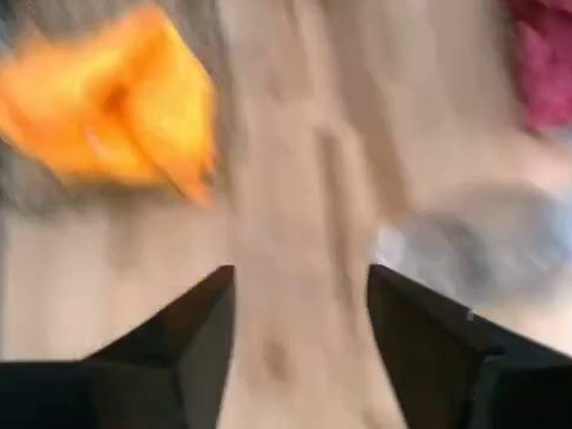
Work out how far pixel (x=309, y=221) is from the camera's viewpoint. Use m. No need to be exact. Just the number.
0.38
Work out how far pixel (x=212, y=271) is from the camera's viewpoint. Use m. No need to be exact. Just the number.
0.36
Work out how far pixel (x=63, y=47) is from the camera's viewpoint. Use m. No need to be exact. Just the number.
0.42
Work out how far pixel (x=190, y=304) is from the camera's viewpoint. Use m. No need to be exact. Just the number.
0.08
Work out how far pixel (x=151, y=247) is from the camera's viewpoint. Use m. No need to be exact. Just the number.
0.36
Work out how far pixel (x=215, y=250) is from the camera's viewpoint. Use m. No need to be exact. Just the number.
0.36
